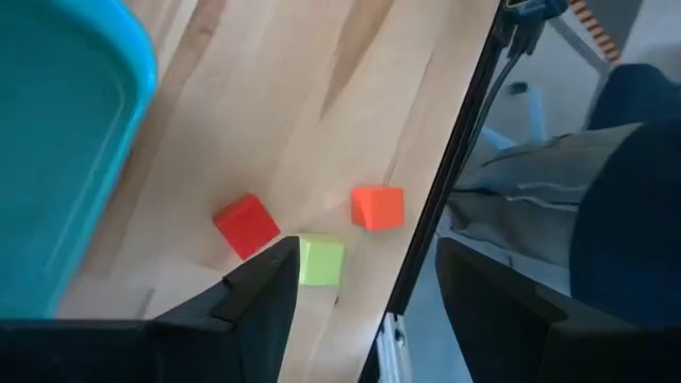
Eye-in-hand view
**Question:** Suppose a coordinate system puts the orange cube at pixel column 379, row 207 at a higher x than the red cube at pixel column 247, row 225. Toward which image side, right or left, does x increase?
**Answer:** right

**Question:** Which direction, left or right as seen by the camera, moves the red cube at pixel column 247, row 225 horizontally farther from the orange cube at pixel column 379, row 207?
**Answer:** left

